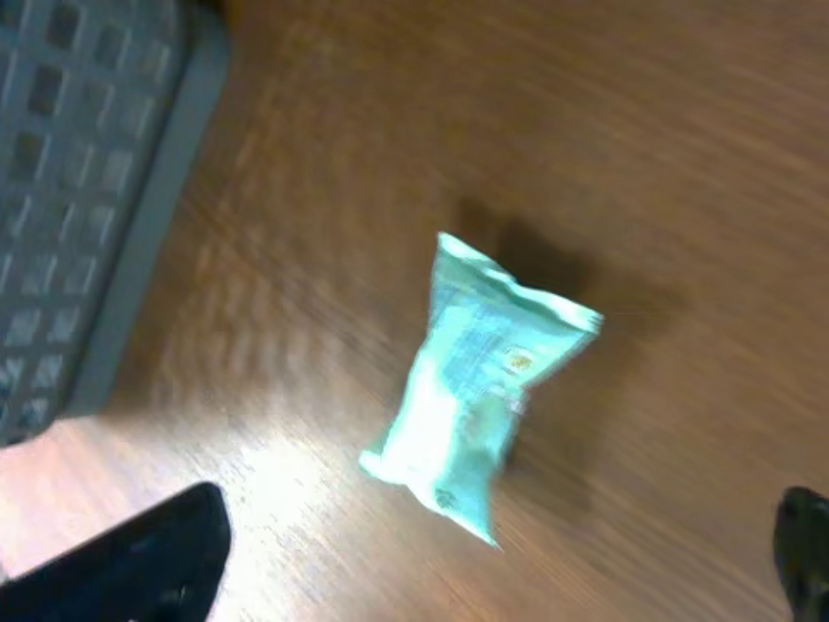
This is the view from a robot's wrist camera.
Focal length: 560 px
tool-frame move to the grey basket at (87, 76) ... 0.229 meters to the left; 0.061 meters up; 0.257 meters forward
